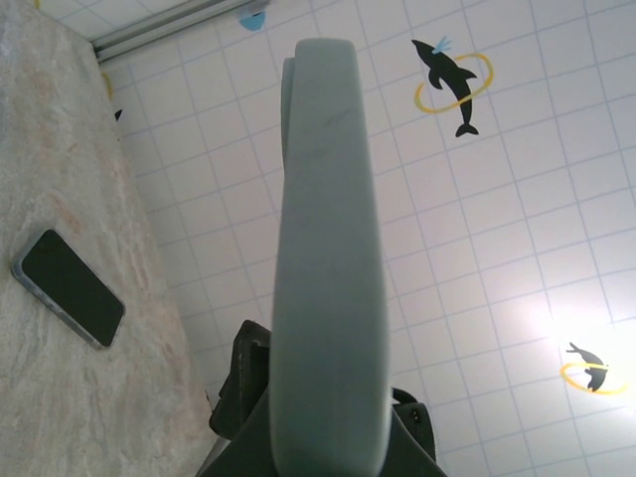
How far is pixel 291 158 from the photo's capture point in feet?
0.197

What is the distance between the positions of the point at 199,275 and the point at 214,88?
1.125 ft

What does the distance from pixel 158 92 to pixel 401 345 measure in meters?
0.642

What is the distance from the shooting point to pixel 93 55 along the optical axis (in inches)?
25.22

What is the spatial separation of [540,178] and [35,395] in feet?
2.479

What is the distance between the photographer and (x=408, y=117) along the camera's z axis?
2.195ft

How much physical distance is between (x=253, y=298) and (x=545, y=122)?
59.3 centimetres

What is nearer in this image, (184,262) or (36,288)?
(36,288)

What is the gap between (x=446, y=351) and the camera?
70.6cm

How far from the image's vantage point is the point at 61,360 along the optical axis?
0.408m

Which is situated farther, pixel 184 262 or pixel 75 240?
pixel 184 262

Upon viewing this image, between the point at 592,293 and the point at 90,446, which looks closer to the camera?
the point at 90,446

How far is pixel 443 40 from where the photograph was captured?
25.59 inches

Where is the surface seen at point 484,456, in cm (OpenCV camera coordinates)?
(31.3, 40.4, 72.0)

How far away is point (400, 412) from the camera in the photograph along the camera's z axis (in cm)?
31.6

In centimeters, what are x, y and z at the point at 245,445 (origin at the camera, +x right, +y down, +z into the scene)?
(-1.0, 3.0, 5.7)

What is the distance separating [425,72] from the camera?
0.658 metres

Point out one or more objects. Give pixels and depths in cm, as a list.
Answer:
- grey-green phone case (328, 249): 5.1 cm
